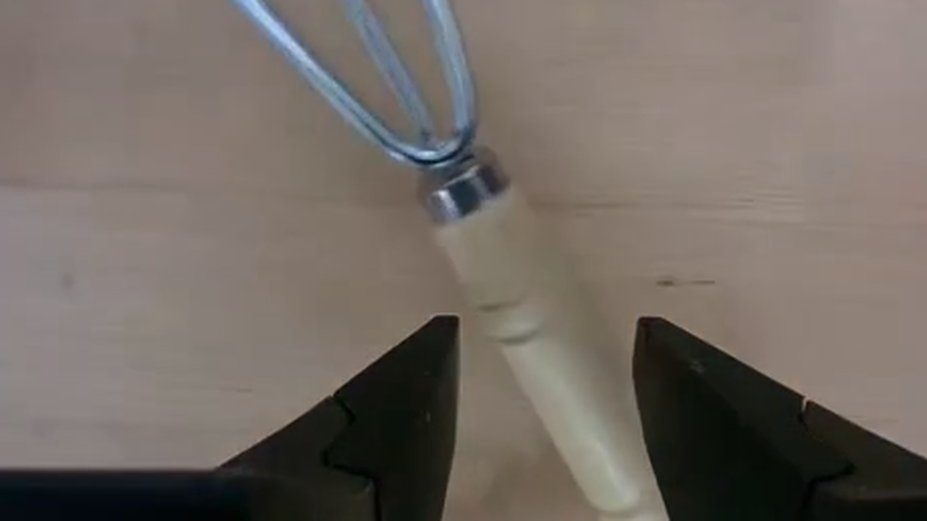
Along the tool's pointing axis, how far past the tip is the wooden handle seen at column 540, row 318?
0.010 m
